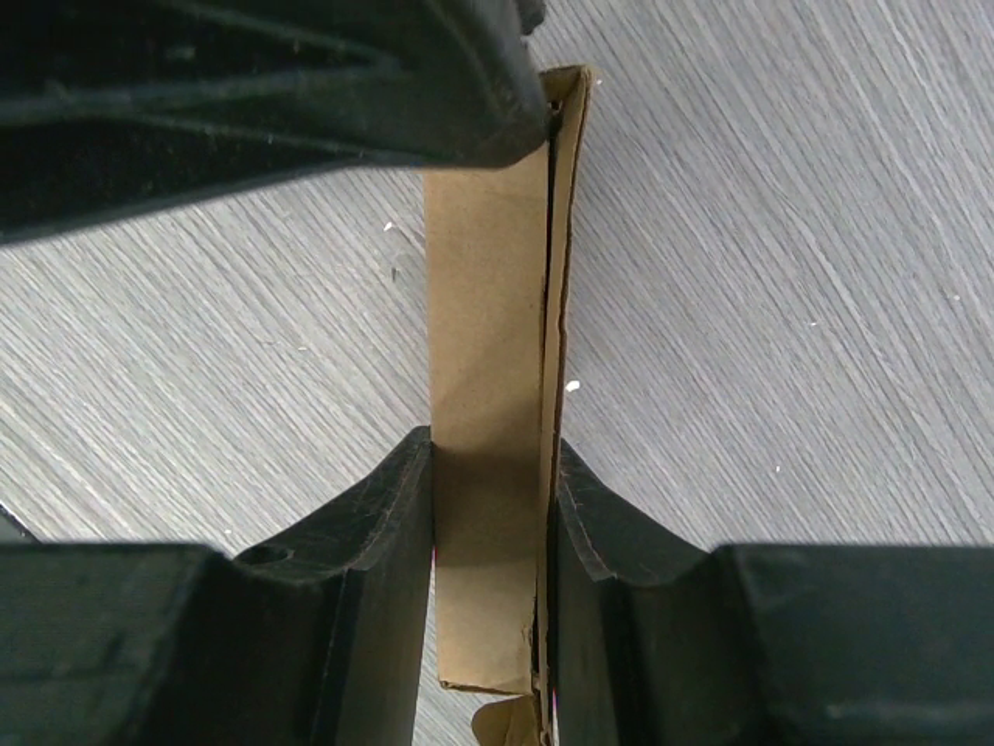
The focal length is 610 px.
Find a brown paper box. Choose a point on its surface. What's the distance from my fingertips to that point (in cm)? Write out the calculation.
Where the fingertips would meet: pixel (487, 446), depth ≈ 14.9 cm
Brown paper box: pixel (494, 224), depth ≈ 10.9 cm
Ahead = object depth − fingertip depth = 10.9 − 14.9 = -4.0 cm
Right of the fingertips ≈ 0.2 cm
Down from the fingertips ≈ -4.5 cm
Total distance = √(ahead² + right² + down²) = √((-4.0)² + 0.2² + (-4.5)²) = 6.0 cm
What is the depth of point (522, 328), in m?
0.114
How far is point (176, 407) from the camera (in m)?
0.207
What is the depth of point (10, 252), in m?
0.192
